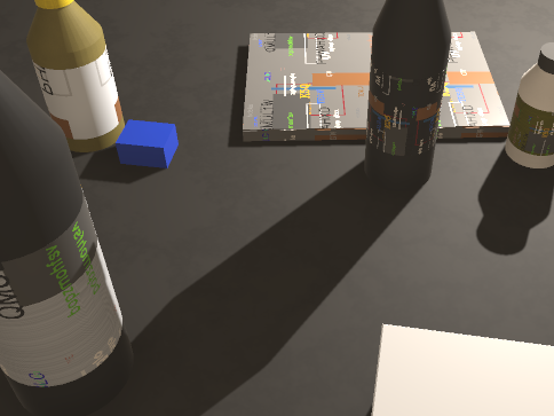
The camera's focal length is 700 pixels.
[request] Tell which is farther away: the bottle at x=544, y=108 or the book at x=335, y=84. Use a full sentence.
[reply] Of the bottle at x=544, y=108 and the book at x=335, y=84, the one with the larger depth is the book.
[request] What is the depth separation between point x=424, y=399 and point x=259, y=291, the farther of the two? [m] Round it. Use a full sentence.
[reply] The depth of point x=259, y=291 exceeds that of point x=424, y=399 by 0.16 m.
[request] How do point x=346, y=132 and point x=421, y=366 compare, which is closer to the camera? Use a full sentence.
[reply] Between point x=346, y=132 and point x=421, y=366, the lens is nearest to point x=421, y=366.
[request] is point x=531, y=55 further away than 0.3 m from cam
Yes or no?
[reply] Yes.
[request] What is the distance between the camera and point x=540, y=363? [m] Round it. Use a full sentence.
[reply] In this image, the depth of point x=540, y=363 is roughly 0.37 m.
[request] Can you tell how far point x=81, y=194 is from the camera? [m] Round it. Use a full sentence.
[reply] From where the picture was taken, point x=81, y=194 is about 0.38 m away.
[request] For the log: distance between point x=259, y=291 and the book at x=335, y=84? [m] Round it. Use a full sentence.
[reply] The actual distance between point x=259, y=291 and the book at x=335, y=84 is close to 0.26 m.
